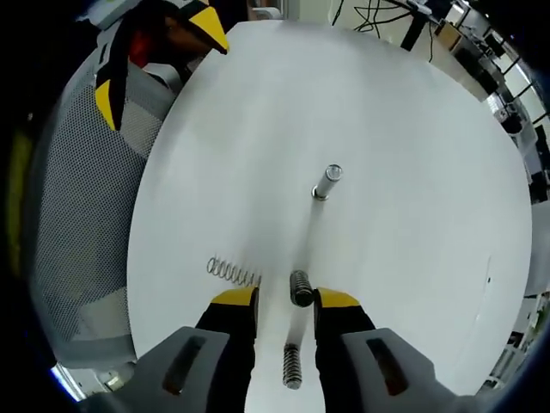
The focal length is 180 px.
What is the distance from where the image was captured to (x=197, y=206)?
17.6 cm

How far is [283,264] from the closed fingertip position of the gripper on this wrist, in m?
0.041

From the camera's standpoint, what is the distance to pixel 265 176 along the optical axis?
0.178 meters

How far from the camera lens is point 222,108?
19.5cm

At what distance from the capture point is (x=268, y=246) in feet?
0.549

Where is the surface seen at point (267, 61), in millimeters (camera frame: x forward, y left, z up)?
(209, 23, 226)

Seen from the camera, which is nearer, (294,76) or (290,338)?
(290,338)

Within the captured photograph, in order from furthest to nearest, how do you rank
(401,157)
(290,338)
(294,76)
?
1. (294,76)
2. (401,157)
3. (290,338)

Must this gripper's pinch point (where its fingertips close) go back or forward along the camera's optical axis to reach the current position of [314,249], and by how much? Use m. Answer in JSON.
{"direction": "forward", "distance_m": 0.040}

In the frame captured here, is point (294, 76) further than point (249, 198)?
Yes

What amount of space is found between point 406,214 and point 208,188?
21.7cm

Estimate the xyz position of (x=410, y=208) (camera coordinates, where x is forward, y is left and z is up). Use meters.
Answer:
(0.169, -0.144, 0.002)

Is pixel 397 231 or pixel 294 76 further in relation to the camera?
pixel 294 76

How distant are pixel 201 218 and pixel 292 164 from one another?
10.7cm

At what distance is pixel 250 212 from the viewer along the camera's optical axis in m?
0.173

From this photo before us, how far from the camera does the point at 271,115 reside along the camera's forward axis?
7.47 inches

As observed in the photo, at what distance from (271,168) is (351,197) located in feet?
0.277

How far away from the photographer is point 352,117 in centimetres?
18.8

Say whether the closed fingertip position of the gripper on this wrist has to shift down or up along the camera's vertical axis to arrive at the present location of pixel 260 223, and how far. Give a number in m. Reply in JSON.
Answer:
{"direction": "up", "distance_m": 0.049}

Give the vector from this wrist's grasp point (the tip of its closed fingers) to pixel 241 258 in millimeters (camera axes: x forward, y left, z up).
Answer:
(41, 43, 16)

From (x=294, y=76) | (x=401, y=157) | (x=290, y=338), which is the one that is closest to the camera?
(x=290, y=338)

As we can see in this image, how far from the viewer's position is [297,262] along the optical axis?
16.4cm

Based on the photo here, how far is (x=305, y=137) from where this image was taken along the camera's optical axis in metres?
0.184

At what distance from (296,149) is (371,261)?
0.456 ft

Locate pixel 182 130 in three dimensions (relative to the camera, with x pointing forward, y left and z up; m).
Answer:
(0.192, 0.128, 0.102)

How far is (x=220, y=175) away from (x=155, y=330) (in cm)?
21.8

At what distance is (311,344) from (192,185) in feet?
0.692
